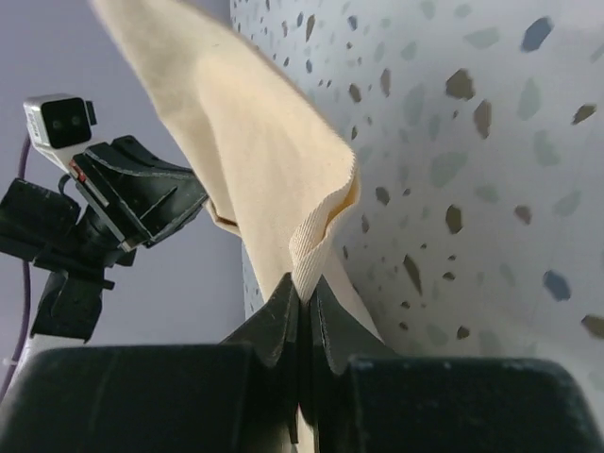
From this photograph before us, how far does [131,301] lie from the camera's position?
0.740 m

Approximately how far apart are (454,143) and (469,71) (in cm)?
4.2

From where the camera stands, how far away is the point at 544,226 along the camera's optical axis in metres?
0.186

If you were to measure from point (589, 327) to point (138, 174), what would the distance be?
32.6 centimetres

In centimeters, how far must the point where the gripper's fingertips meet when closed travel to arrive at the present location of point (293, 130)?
5.8

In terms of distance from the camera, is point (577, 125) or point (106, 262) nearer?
point (577, 125)

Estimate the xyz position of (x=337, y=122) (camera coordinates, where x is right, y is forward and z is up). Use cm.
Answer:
(2.6, 34.7, 10.3)

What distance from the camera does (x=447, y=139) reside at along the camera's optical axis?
23.2 centimetres

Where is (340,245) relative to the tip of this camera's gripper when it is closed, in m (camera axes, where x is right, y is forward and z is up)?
(0.033, 0.231, 0.004)

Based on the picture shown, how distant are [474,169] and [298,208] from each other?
0.127m

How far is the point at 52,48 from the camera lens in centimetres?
54.4

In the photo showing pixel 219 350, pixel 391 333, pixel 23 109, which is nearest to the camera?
pixel 219 350

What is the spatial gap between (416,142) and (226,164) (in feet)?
0.473

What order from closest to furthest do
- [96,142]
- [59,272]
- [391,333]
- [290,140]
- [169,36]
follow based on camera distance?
[290,140] → [169,36] → [391,333] → [96,142] → [59,272]

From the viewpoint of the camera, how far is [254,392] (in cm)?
4.0

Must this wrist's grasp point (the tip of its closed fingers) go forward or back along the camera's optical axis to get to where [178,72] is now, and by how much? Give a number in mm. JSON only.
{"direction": "forward", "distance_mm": 34}

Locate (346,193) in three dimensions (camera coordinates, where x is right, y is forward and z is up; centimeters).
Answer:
(1.3, 12.7, 1.3)

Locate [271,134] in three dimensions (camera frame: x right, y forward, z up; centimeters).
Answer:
(-1.6, 15.5, 4.1)

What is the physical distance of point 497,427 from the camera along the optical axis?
2.9cm

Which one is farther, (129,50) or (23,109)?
(23,109)

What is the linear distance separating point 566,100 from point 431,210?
0.342 feet

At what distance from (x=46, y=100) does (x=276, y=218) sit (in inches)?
11.37

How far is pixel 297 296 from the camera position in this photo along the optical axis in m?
0.112

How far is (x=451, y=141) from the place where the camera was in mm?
230

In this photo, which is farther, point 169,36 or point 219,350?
point 169,36

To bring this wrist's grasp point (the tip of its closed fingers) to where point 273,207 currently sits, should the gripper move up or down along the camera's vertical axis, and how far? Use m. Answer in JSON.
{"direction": "up", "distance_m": 0.029}

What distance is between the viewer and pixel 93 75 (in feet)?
1.896
